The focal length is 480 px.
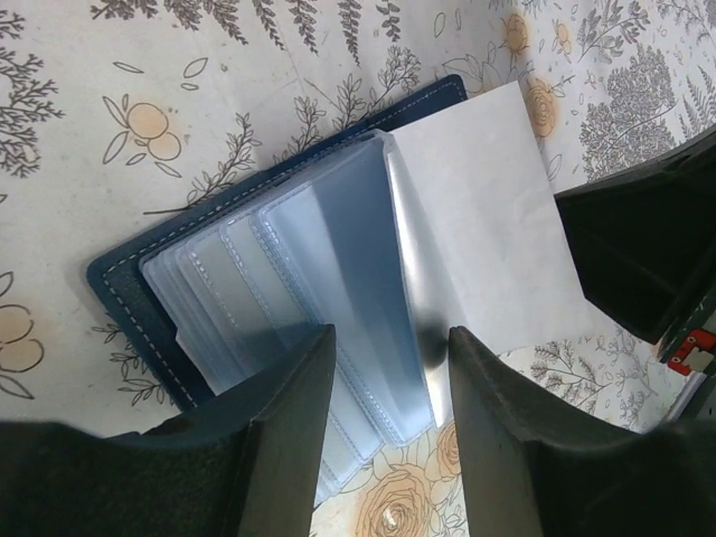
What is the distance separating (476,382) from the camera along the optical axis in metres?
0.096

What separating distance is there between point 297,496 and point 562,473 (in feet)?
0.201

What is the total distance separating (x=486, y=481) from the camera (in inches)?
3.36

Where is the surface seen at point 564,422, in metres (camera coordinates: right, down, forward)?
(0.033, 0.024, 0.073)

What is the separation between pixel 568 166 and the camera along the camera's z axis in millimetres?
261

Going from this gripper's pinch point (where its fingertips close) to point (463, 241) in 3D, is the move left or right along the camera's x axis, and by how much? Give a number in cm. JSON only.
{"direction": "right", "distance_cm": 2.4}

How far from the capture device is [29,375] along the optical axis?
121 mm

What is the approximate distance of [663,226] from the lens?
0.161 m

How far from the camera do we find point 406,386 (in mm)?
155

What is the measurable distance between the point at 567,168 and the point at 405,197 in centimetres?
15.8

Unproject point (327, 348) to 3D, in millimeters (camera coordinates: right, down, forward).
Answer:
(-8, 21, 129)

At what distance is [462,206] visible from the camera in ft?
0.508

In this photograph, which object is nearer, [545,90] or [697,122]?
[545,90]

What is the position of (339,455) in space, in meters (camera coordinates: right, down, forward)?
(-0.006, 0.059, 0.152)

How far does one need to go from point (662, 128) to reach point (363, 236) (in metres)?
0.311

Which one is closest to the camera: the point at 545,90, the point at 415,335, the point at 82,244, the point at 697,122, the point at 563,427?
the point at 563,427

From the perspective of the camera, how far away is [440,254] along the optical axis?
0.509 feet

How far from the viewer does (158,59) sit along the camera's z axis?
0.138m

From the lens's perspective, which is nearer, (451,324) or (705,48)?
(451,324)

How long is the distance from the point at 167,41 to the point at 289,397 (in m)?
0.108

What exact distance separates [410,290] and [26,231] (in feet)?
0.329

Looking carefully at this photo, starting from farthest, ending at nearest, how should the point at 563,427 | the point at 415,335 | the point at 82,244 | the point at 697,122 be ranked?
1. the point at 697,122
2. the point at 415,335
3. the point at 82,244
4. the point at 563,427

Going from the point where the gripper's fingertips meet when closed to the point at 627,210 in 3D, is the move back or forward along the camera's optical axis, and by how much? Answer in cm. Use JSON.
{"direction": "forward", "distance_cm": 2.0}

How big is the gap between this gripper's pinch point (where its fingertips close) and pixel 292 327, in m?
0.031

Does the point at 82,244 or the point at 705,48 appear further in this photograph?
the point at 705,48

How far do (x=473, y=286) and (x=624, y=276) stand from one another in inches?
2.57

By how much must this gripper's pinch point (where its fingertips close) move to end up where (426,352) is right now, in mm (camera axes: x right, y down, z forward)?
(11, 7, 5)
